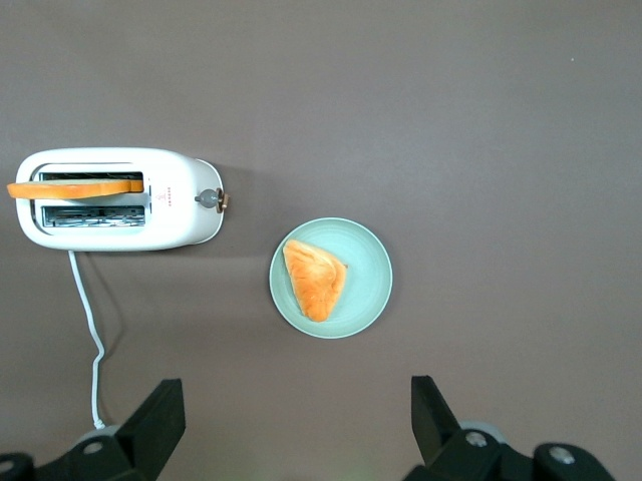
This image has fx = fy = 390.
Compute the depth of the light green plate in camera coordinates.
About 0.647 meters.

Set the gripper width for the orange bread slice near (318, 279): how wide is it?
About 0.094 meters.

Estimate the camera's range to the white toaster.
About 0.480 meters.

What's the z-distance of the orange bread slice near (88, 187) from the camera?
About 0.420 meters.

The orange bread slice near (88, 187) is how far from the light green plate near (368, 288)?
About 0.424 meters.

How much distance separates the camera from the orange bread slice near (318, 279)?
About 0.603 meters.

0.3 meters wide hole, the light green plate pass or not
Yes.

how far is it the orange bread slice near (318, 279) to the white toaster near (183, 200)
About 0.234 meters.

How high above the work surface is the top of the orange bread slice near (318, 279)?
About 0.048 meters.

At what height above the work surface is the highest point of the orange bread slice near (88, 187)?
About 0.234 meters.

